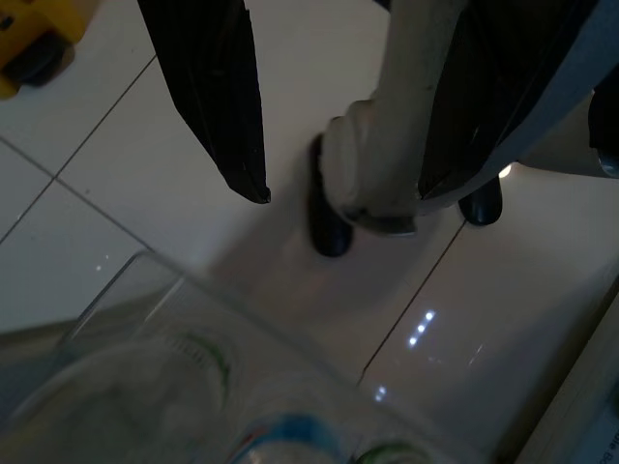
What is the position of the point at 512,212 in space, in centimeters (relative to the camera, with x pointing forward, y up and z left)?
(63.2, 4.4, -33.7)

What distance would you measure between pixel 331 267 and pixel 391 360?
17.9 centimetres

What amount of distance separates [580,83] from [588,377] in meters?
0.654

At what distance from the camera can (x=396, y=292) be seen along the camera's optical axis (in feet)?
2.059

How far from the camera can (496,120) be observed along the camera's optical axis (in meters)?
0.073

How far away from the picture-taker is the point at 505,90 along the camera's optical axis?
69 millimetres

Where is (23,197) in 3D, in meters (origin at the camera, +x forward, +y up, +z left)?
(0.609, 0.066, 0.461)

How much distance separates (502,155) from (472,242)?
1.956 ft

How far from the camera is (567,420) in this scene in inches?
21.63

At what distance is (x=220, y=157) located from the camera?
0.087 m

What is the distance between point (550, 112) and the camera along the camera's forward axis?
7.1 centimetres

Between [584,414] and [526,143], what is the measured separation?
631 mm

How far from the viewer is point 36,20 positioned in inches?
20.58

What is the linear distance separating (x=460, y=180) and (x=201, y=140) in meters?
0.061

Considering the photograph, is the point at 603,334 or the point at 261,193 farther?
the point at 603,334

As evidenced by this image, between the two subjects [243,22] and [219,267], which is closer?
[243,22]

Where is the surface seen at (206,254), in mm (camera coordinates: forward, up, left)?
(612, -26, 165)

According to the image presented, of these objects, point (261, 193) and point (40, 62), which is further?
point (40, 62)

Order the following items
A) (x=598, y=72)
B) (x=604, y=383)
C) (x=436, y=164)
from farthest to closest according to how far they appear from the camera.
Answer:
(x=604, y=383)
(x=436, y=164)
(x=598, y=72)

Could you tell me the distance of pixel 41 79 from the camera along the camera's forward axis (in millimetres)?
588

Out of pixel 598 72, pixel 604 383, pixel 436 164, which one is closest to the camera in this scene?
pixel 598 72

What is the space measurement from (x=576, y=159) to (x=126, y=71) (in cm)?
62.4

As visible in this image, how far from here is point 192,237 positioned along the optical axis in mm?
611
